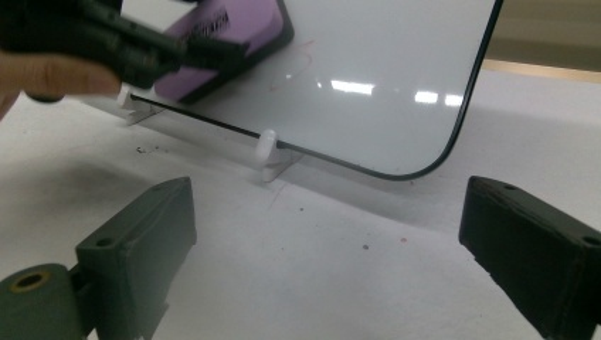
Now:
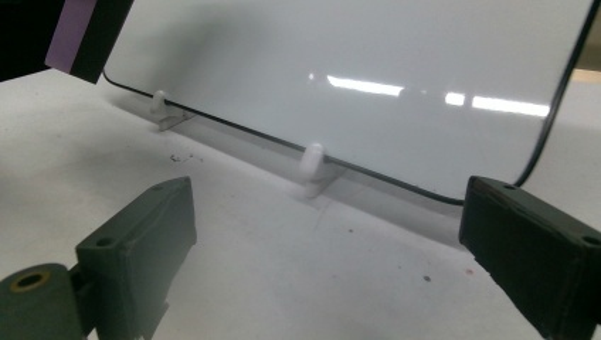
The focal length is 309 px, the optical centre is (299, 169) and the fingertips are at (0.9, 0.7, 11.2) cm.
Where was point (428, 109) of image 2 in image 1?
[369, 100]
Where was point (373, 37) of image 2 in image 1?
[322, 36]
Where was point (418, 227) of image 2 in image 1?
[363, 204]
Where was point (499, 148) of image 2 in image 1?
[426, 133]
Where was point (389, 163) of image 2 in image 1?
[335, 147]
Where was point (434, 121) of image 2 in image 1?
[373, 110]
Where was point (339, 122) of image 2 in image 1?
[292, 111]
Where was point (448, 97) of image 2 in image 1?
[385, 89]
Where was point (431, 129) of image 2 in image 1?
[371, 118]
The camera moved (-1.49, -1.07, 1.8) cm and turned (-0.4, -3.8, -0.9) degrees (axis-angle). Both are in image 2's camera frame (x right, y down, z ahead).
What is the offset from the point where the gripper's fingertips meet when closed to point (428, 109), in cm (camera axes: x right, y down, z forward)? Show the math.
In image 1: (369, 100)
Lens distortion: small
With the camera's turn undone = (369, 100) rotated by (0.4, 3.8, 0.9) degrees = (392, 98)
Parallax in x = 392 − 428 = -36 px
Pixels from centre = 392 − 299 = 93 px
Depth = (focal length × move right − pixels from centre × move ahead) / parallax = (309 × (-1.49) − 93 × 1.8) / (-36) = (-460.41 − 167.4) / (-36) = -627.81 / (-36) = 17.4 cm
Right of the camera = (x − centre x) × depth / focal length = (428 − 299) × 17.4 / 309 = 7.3 cm
Down from the camera = (y − centre y) × depth / focal length = (109 − 169) × 17.4 / 309 = -3.4 cm
Offset = (right, down, depth) − fingertips = (7.3, -3.4, 17.4) − (0.9, 0.7, 11.2) = (6.4, -4.1, 6.2) cm
Between the fingers? no
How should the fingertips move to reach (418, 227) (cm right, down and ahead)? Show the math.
In image 1: (363, 204)
Lens distortion: small
With the camera's turn undone = (363, 204) rotated by (0.4, 3.8, 0.9) degrees = (384, 204)
Parallax in x = 384 − 418 = -34 px
Pixels from centre = 384 − 299 = 85 px
Depth = (focal length × move right − pixels from centre × move ahead) / parallax = (309 × (-1.49) − 85 × 1.8) / (-34) = (-460.41 − 153) / (-34) = -613.41 / (-34) = 18.0 cm
Right of the camera = (x − centre x) × depth / focal length = (418 − 299) × 18.0 / 309 = 6.9 cm
Down from the camera = (y − centre y) × depth / focal length = (227 − 169) × 18.0 / 309 = 3.4 cm
Offset = (right, down, depth) − fingertips = (6.9, 3.4, 18.0) − (0.9, 0.7, 11.2) = (6.0, 2.7, 6.8) cm
Between the fingers? no
